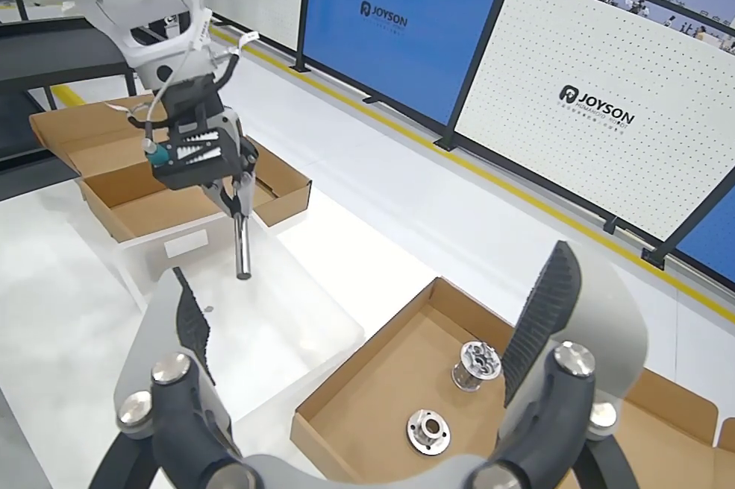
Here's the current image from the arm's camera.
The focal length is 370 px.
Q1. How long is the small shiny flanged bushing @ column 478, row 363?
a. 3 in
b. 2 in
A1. a. 3 in

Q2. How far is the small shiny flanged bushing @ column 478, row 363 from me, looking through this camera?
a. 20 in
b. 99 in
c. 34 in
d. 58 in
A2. a. 20 in

